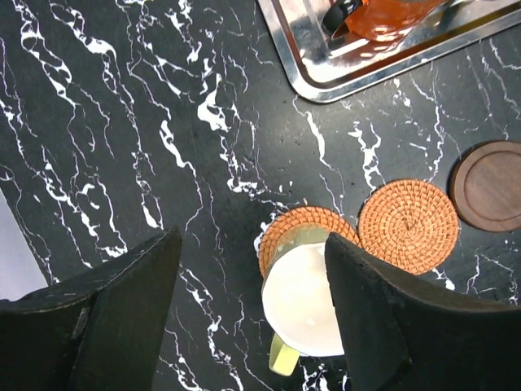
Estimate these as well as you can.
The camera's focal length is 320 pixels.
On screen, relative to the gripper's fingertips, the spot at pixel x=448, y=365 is lower.
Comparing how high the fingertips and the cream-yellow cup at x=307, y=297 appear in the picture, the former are higher.
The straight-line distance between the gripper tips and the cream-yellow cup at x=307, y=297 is 10 centimetres.
